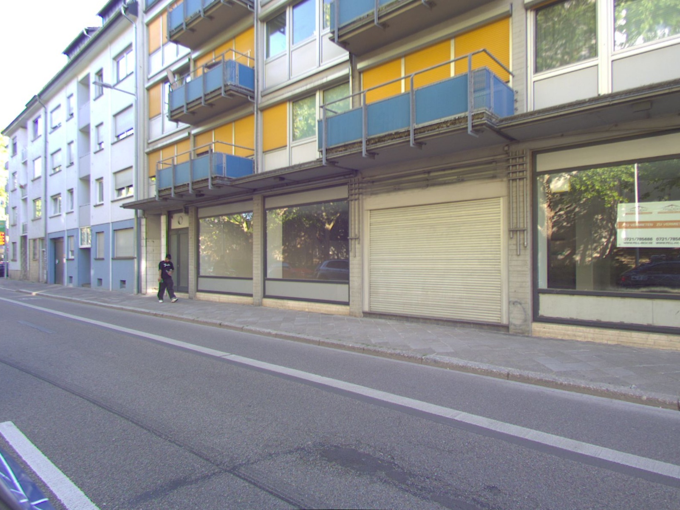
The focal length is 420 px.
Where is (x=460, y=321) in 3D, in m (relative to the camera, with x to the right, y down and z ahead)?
(2.48, 1.32, 8.66)

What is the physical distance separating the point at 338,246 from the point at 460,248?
13250 mm

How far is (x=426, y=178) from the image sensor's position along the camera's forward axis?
9337mm

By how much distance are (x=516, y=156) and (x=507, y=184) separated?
52 centimetres

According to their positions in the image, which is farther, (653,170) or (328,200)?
(328,200)

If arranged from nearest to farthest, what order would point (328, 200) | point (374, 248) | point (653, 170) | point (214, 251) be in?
point (653, 170), point (374, 248), point (328, 200), point (214, 251)

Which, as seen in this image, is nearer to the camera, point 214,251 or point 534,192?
point 534,192

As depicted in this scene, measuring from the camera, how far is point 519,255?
7.90 m

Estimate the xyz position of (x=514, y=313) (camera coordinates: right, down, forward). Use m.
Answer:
(3.28, 1.05, 7.95)

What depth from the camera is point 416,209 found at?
9440 mm

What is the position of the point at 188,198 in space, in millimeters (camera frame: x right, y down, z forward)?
(-5331, -1918, 14893)

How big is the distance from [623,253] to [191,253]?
17826mm

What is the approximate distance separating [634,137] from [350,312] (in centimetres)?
674

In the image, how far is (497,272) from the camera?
8.28 metres

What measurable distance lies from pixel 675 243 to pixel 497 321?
3.11 meters

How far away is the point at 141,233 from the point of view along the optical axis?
1868 centimetres

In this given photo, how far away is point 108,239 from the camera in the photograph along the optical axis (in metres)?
21.3

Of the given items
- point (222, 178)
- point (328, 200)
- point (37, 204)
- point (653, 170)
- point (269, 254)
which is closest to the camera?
point (653, 170)

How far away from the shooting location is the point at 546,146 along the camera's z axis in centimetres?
764

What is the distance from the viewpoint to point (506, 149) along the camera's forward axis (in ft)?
26.5

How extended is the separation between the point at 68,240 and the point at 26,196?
11229 mm

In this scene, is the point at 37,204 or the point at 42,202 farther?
the point at 37,204

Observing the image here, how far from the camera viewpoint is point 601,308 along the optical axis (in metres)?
7.09
